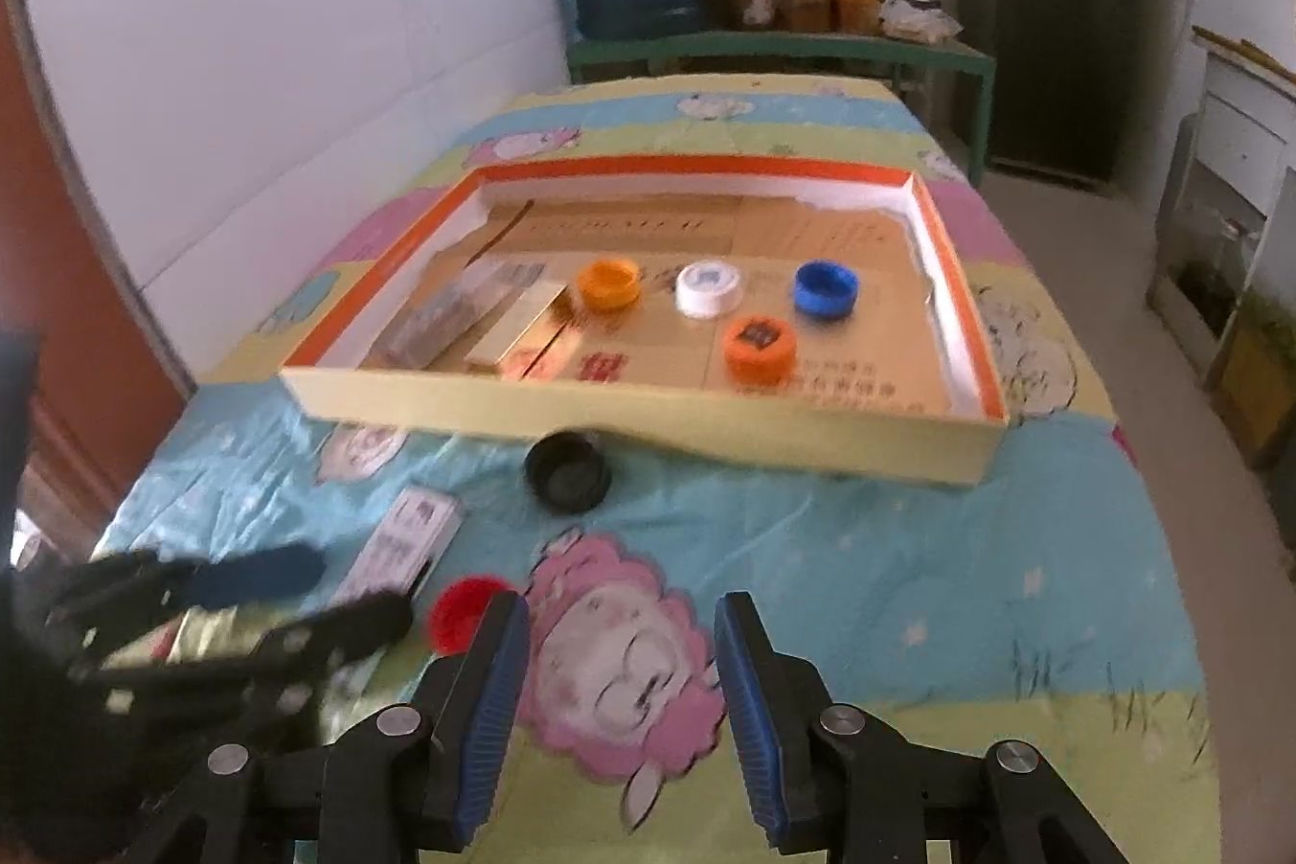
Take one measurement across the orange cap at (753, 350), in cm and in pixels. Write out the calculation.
True span ≈ 2.9 cm
Edge pixels: (723, 350), (796, 350)
Apparent span = 796 − 723 = 73 px
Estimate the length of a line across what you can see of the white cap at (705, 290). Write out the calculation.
True span ≈ 3.1 cm
Edge pixels: (675, 290), (742, 290)
Apparent span = 742 − 675 = 67 px
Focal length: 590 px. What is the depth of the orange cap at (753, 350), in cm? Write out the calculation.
Distance = focal length × true span / apparent span = 590 × 2.9 / 73 = 23.4 cm
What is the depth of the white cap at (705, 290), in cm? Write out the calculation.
Distance = focal length × true span / apparent span = 590 × 3.1 / 67 = 27.3 cm
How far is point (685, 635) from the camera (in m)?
0.168
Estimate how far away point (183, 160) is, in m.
0.259
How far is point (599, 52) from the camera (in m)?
0.911
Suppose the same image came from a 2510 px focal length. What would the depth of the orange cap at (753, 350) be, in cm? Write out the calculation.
Distance = focal length × true span / apparent span = 2510 × 2.9 / 73 = 99.7 cm
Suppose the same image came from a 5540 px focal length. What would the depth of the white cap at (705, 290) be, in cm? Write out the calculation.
Distance = focal length × true span / apparent span = 5540 × 3.1 / 67 = 256.3 cm
